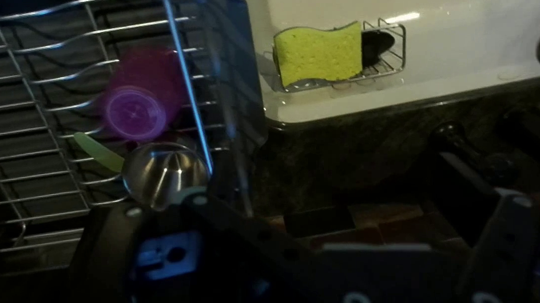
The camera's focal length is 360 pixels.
the purple cup at 144,97 - width: 6 cm
true length of the yellow sponge at 318,54: 12 cm
estimated width of the yellow sponge at 318,54: 7 cm
distance from camera to the dish rack at 53,7: 33 cm
